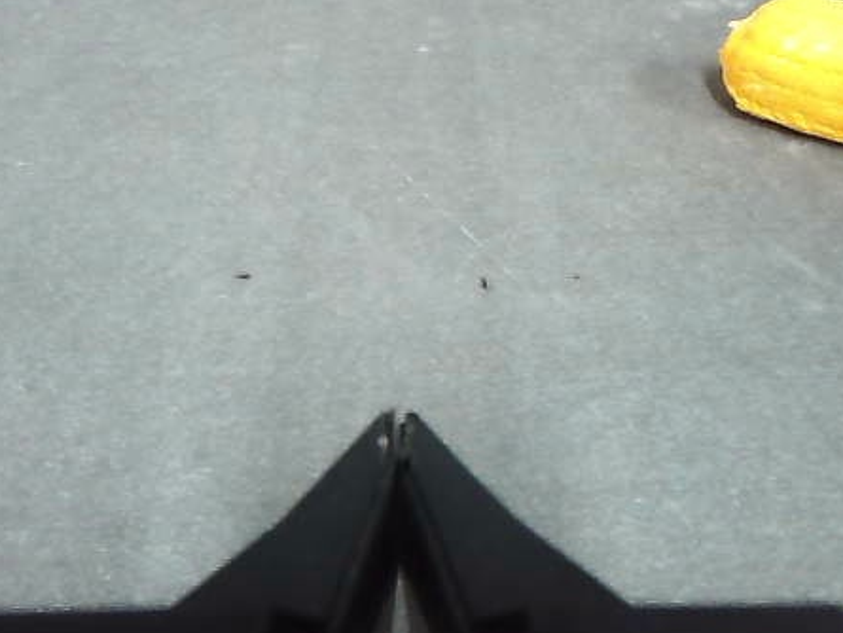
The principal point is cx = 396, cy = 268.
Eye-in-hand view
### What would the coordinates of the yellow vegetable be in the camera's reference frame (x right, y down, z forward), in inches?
(5.6, -2.7, 11.4)

